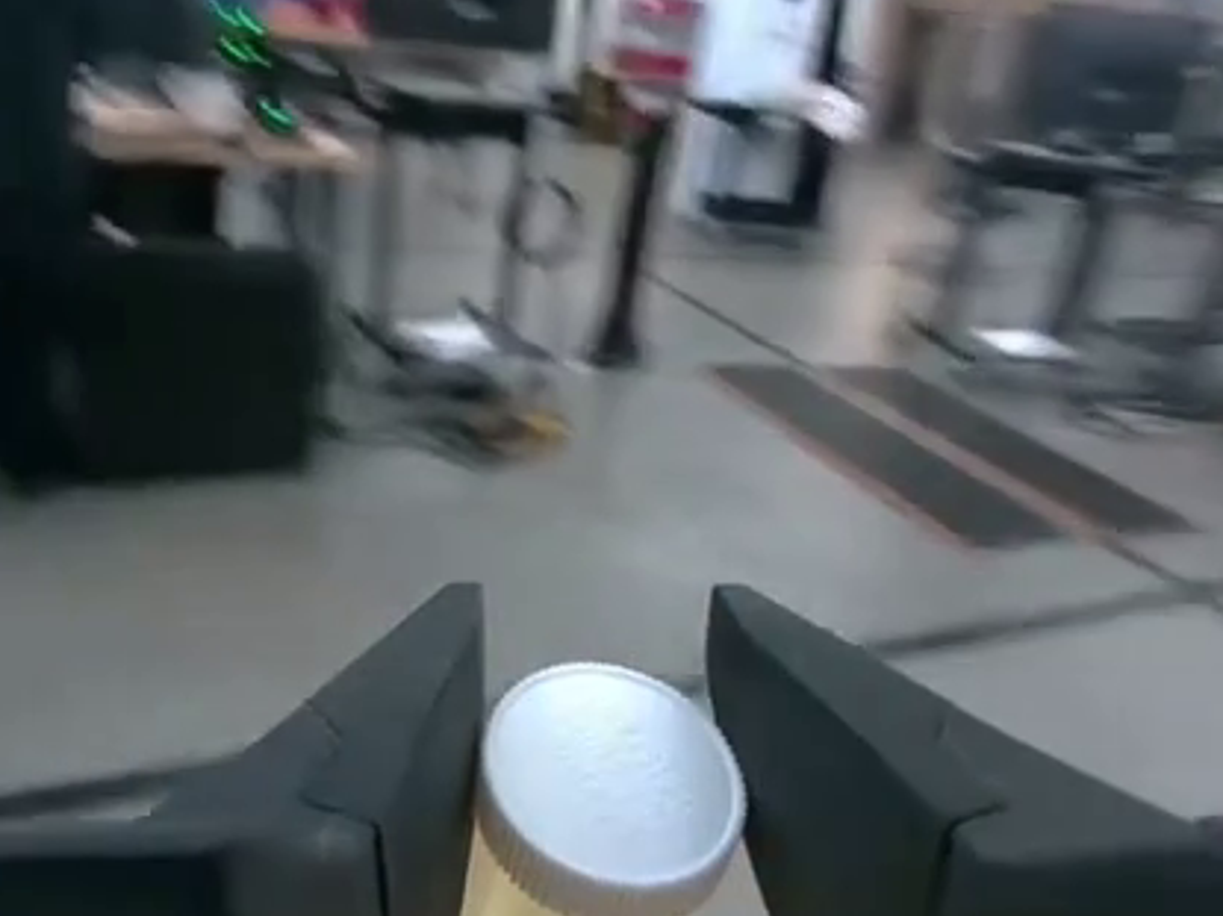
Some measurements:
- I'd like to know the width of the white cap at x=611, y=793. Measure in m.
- 0.025m.
